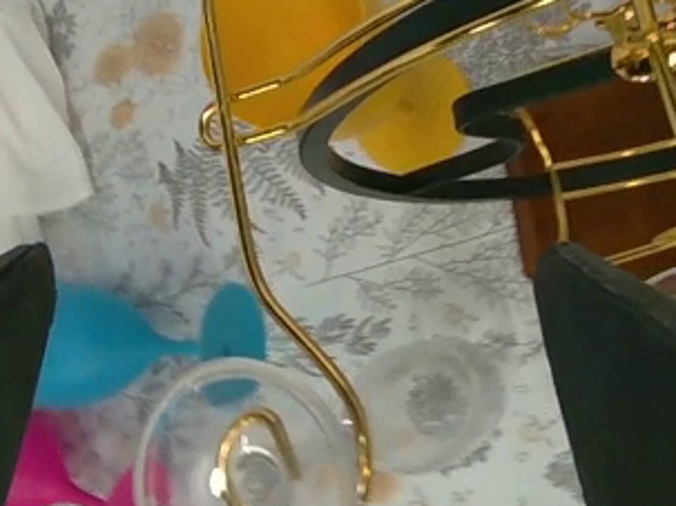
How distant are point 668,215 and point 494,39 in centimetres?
14.0

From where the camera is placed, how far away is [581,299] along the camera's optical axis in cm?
13.5

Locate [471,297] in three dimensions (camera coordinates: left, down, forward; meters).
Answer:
(-0.074, 0.024, 0.494)

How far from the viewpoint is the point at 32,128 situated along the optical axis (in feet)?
2.008

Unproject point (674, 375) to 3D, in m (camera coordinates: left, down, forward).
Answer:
(-0.038, 0.014, 0.102)

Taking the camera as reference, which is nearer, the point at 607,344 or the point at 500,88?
the point at 607,344

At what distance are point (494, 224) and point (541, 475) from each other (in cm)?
13.4

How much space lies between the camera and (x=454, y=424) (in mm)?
494

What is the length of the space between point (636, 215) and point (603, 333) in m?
0.340

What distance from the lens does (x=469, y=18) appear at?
0.675 ft

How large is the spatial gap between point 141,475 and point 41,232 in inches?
15.83

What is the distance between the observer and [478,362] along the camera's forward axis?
49.0cm

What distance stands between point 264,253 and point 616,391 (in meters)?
0.438

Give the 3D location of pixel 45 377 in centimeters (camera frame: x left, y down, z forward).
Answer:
(17.7, 7.5, 53.0)

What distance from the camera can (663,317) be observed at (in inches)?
4.42

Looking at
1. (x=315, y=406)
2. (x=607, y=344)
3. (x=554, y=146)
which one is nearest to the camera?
(x=607, y=344)

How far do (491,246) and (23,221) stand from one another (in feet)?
1.092

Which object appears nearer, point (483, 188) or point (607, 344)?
point (607, 344)

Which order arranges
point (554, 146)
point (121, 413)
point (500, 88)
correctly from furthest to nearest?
1. point (121, 413)
2. point (554, 146)
3. point (500, 88)

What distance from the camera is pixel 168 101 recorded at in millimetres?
589

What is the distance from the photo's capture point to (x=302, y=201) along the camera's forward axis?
0.542 metres

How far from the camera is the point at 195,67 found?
0.582 meters

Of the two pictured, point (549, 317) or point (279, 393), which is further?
point (279, 393)
